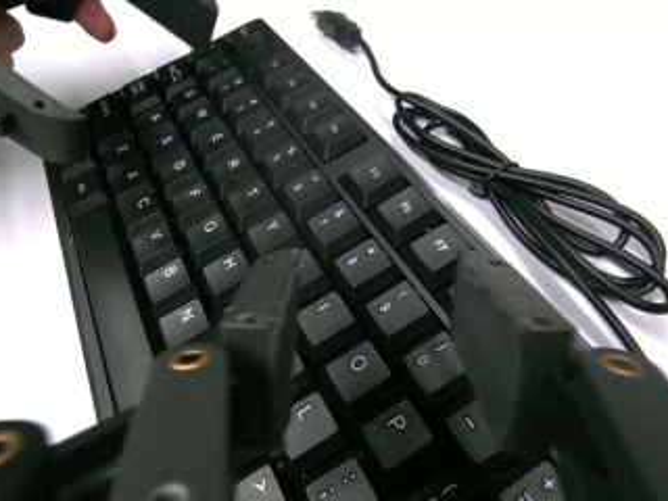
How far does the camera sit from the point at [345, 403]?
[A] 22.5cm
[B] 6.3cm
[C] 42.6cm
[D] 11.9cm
D
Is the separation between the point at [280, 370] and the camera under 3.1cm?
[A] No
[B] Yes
A
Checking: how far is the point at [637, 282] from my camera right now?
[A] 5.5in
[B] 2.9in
A
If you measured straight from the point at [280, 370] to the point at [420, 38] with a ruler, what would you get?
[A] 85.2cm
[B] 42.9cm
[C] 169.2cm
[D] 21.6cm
D
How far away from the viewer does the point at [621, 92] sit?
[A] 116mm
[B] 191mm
B
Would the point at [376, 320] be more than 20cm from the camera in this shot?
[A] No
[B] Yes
A
